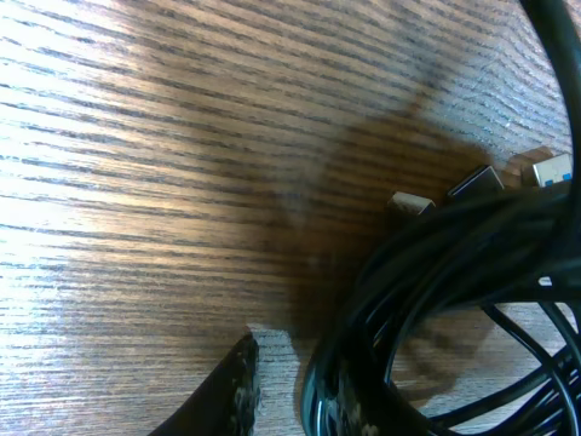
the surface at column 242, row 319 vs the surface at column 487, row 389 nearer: The surface at column 242, row 319.
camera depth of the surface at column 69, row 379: 84 millimetres.
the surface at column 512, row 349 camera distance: 133 millimetres.
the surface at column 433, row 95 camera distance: 85 millimetres.
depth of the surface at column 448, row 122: 89 millimetres.
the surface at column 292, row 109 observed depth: 76 millimetres.
